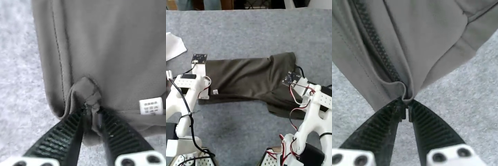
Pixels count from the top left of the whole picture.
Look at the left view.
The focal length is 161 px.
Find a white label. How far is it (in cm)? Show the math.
Position in the image: (151, 105)
Endpoints: (139, 108), (162, 105)
Size in pixels = √((162 - 139)² + (108 - 105)²) = 23 px
Actual size ≈ 1.7 cm
Depth = focal length · actual size / size in pixels = 161 · 1.7 / 23 = 11.9 cm
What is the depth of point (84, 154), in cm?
13.9
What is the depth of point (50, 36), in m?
0.106
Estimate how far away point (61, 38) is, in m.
0.106
